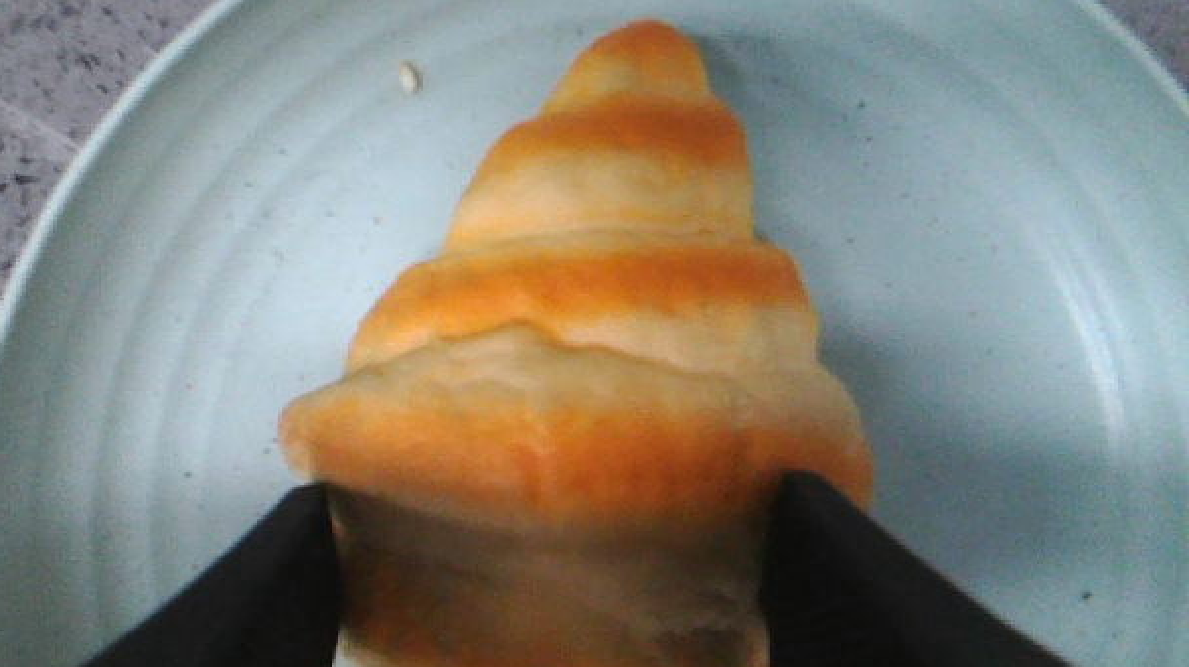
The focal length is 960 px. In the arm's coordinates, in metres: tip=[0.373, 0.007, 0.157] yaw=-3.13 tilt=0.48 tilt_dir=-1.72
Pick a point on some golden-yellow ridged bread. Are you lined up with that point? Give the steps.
Golden-yellow ridged bread: pixel (571, 409)
Where the gripper would land: (570, 553)
Offset right in the picture ≈ 0.000 m
Offset up in the picture ≈ 0.017 m
Picture right, in the arm's axes = (cos(yaw), sin(yaw)) = (cos(-3.13), sin(-3.13)) = (-1.000, -0.012)
Picture up, in the arm's axes = (-sin(yaw), cos(yaw)) = (0.012, -1.000)
Move = offset right × picture right + offset up × picture up = 0.000 × (-1.000, -0.012) + 0.017 × (0.012, -1.000) = (0.000, -0.017) m
Target = tip + move = (0.373, 0.007) + (0.000, -0.017) = (0.373, -0.010) m
Distance to move = √(0.000² + (-0.017)²) = 0.017 m
Lined up (within 0.02 m)? 0.017 < 0.02, so yes
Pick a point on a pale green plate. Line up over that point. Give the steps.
Pale green plate: pixel (972, 145)
Where the gripper would land: (570, 553)
Offset right in the picture ≈ 0.077 m
Offset up in the picture ≈ 0.061 m
Picture right, in the arm's axes = (cos(yaw), sin(yaw)) = (cos(-3.13), sin(-3.13)) = (-1.000, -0.012)
Picture up, in the arm's axes = (-sin(yaw), cos(yaw)) = (0.012, -1.000)
Move = offset right × picture right + offset up × picture up = 0.077 × (-1.000, -0.012) + 0.061 × (0.012, -1.000) = (-0.076, -0.062) m
Target = tip + move = (0.373, 0.007) + (-0.076, -0.062) = (0.297, -0.055) m
Distance to move = √((-0.076)² + (-0.062)²) = 0.098 m
Lined up before moving (within 0.02 m)? 0.098 ≥ 0.02, so no
